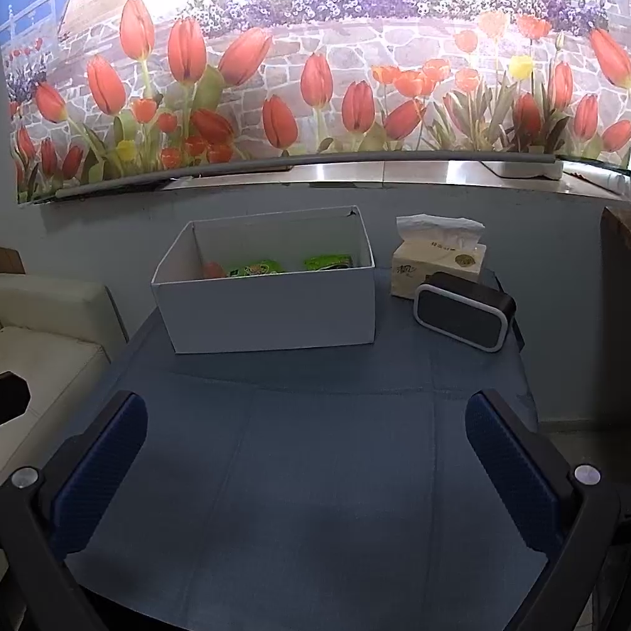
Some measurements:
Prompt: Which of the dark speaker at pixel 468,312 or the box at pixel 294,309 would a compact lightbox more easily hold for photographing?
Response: the dark speaker

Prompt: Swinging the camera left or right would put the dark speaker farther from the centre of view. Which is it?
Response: left

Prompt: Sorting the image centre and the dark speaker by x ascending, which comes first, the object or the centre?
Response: the centre

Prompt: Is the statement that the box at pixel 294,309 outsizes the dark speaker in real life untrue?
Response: no

